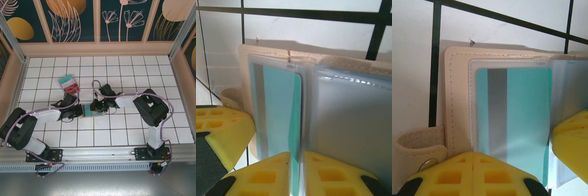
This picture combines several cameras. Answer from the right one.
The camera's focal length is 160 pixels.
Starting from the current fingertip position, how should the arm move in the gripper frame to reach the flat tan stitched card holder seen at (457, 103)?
left: 8 mm, then up: 33 mm, then forward: 7 mm
